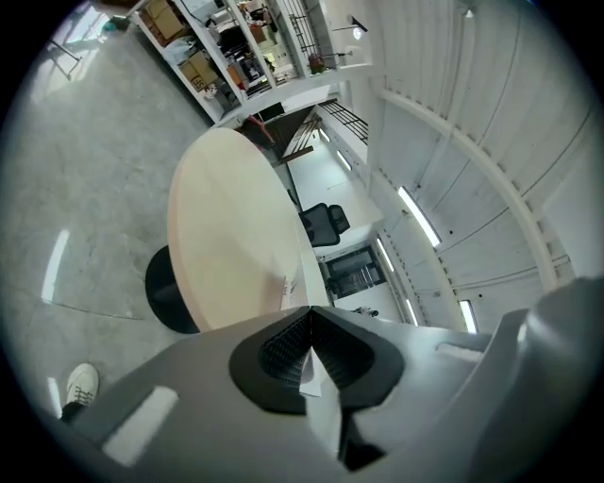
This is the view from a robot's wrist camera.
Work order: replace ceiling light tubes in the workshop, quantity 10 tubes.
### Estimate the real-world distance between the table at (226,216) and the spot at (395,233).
about 15.1 feet

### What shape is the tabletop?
The tabletop looks oval, with a rounded edge.

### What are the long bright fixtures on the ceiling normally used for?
Lighting the room

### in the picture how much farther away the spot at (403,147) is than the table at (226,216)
about 6.1 feet

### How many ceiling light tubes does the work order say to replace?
The work order says to replace 10 tubes.

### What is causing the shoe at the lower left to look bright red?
The shoe at the lower left is not red; it is white or cream.

